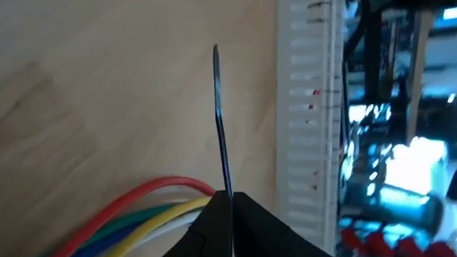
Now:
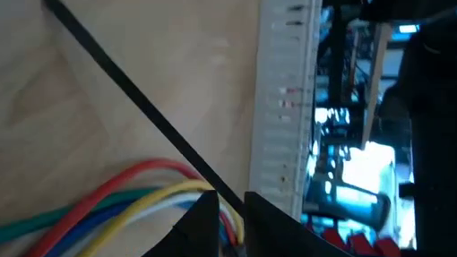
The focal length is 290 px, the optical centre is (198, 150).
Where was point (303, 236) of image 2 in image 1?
on the gripper
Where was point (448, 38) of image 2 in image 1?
moved
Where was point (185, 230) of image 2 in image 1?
on the gripper
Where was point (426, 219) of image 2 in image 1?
moved
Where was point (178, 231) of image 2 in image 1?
on the gripper
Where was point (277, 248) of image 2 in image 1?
on the gripper
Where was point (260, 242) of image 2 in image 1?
on the gripper
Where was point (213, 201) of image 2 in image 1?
on the gripper
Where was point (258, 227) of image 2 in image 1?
on the gripper
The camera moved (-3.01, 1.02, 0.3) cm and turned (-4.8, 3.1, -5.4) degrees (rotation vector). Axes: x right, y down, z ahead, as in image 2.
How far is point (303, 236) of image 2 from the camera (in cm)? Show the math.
In image 1: it moves with the camera, so can't triangulate
Depth by eye ≈ 6.7 cm
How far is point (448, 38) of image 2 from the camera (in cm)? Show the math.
In image 1: it moved, so can't triangulate
Depth by eye ≈ 20.0 cm
